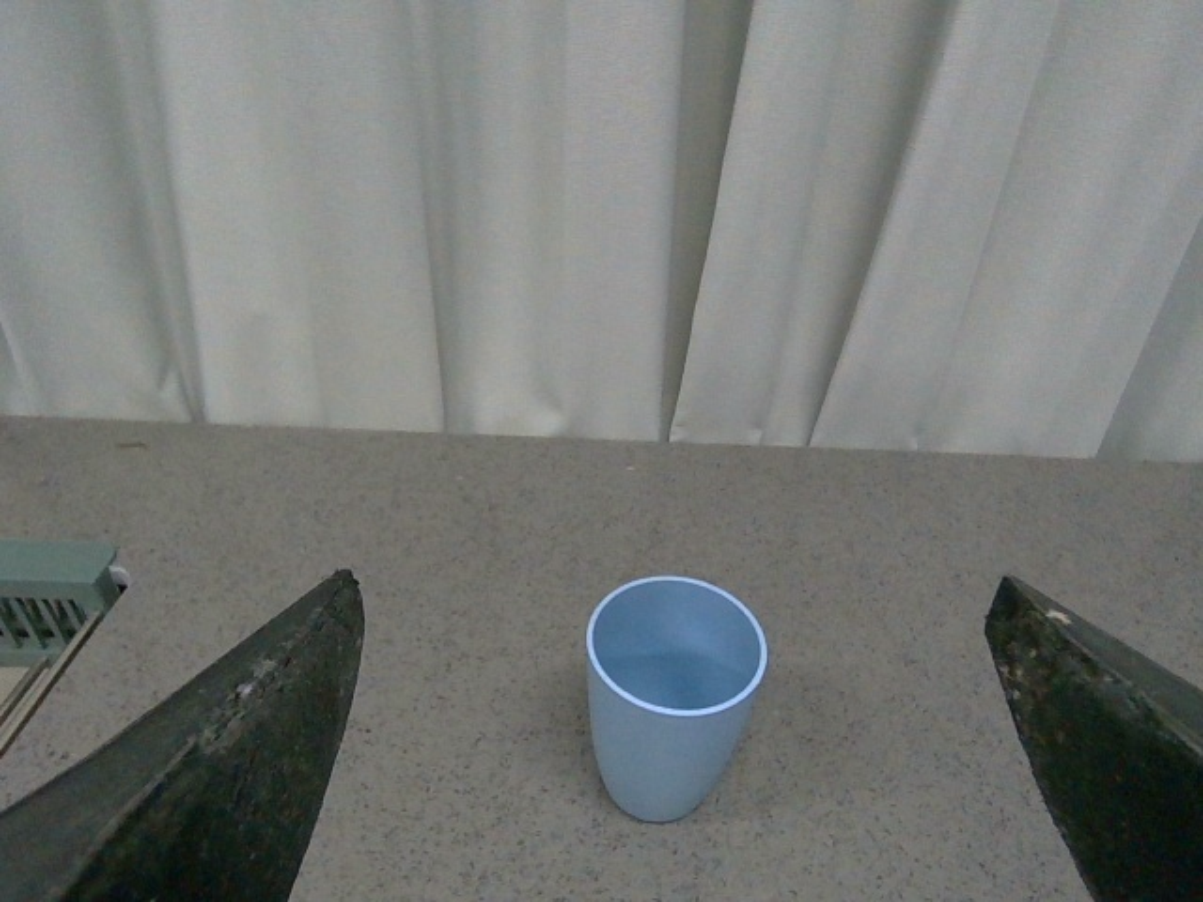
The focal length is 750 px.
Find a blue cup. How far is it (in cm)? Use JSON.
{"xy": [675, 722], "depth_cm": 29.9}
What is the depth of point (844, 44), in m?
0.500
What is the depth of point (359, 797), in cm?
36.9
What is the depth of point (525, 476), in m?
0.607
